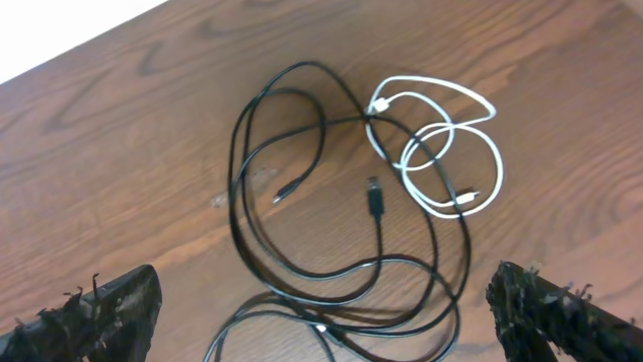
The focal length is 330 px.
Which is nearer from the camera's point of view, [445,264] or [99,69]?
[445,264]

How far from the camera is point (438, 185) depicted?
34.9cm

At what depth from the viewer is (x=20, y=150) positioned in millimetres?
409

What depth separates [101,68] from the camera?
43.5cm

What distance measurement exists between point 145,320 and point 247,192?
286 millimetres

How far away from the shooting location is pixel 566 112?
0.360 meters

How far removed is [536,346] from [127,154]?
432mm

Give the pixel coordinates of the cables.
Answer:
[375, 197]

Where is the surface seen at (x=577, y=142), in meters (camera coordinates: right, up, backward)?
(0.273, 0.041, -0.349)

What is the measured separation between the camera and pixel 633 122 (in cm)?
35.0

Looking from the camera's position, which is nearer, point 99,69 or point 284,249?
point 284,249

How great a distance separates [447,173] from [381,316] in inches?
6.40

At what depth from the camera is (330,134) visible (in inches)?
14.85

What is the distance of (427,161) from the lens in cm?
35.7

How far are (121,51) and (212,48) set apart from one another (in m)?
0.130

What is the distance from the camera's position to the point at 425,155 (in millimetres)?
359

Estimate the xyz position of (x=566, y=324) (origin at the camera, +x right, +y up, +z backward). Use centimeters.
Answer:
(5.0, -2.9, -6.6)

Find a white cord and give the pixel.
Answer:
(376, 103)

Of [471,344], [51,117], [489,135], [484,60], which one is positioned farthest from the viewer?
[51,117]
